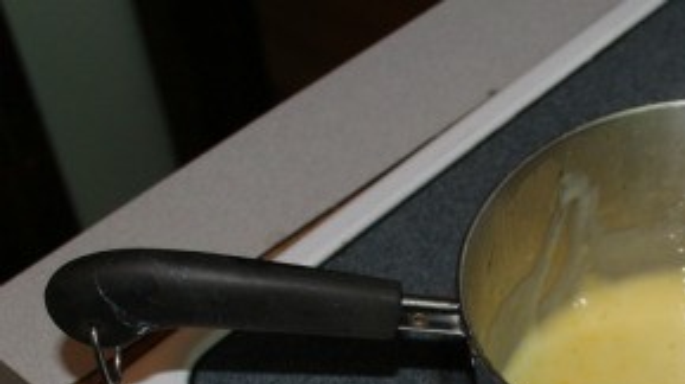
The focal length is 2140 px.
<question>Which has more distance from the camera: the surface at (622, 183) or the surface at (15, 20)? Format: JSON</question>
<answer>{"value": "surface at (15, 20)"}</answer>
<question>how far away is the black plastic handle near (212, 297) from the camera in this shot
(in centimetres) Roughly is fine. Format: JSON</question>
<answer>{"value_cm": 77}</answer>
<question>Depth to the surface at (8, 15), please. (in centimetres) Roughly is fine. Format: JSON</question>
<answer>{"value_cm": 107}</answer>
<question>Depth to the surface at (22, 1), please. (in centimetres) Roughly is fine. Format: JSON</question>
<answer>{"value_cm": 107}</answer>
